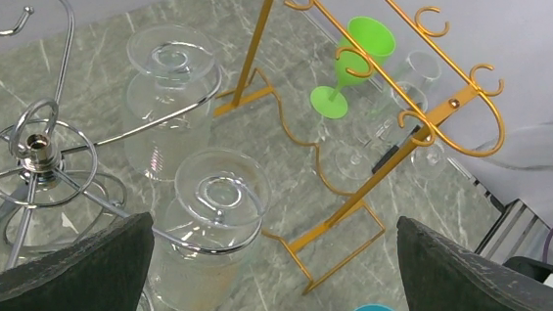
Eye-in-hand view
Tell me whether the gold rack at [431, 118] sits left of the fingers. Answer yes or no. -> No.
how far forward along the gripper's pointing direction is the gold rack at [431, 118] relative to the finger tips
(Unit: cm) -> 17.4 centimetres.
